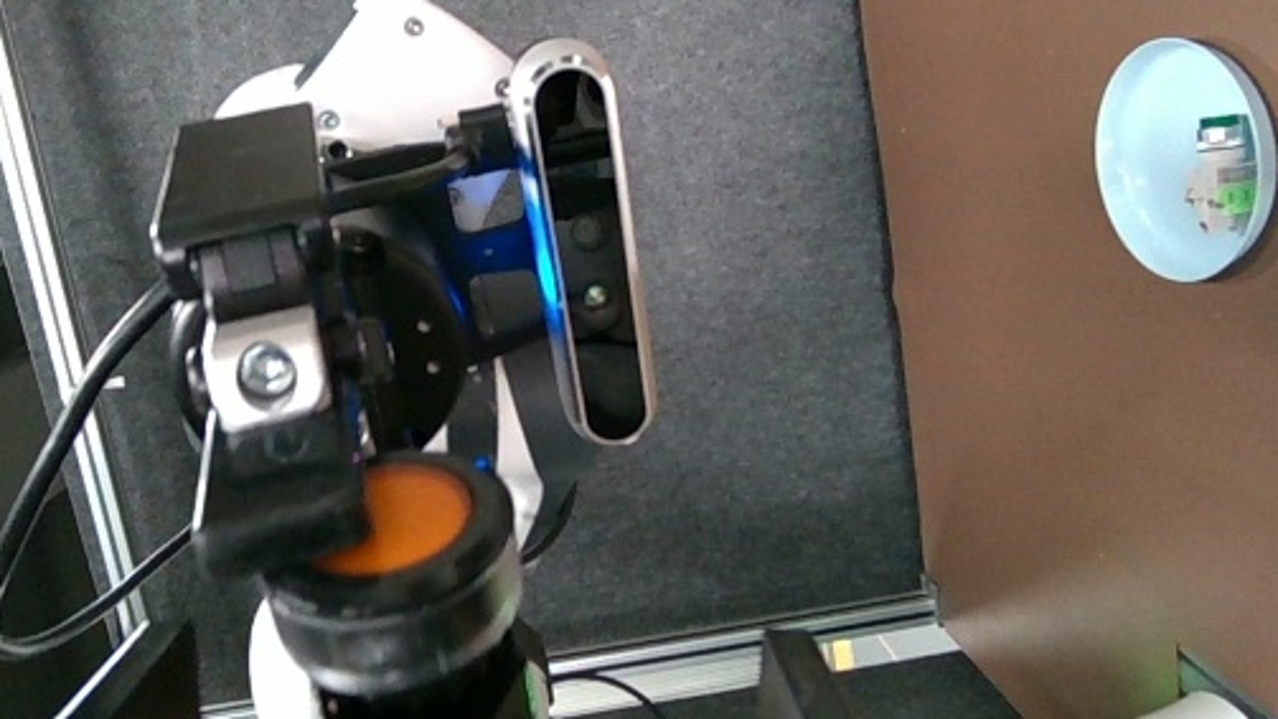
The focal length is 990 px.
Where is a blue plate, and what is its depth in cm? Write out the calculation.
Position in the image: (1185, 158)
Edges: (1187, 39), (1187, 283)
Span in the image = 283 - 39 = 244 px
Physical span ≈ 18.1 cm
Distance = focal length · physical span / span in the image = 990 · 18.1 / 244 = 73.4 cm
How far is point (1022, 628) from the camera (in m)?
1.175
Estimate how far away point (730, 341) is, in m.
1.464
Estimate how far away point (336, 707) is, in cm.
17.4
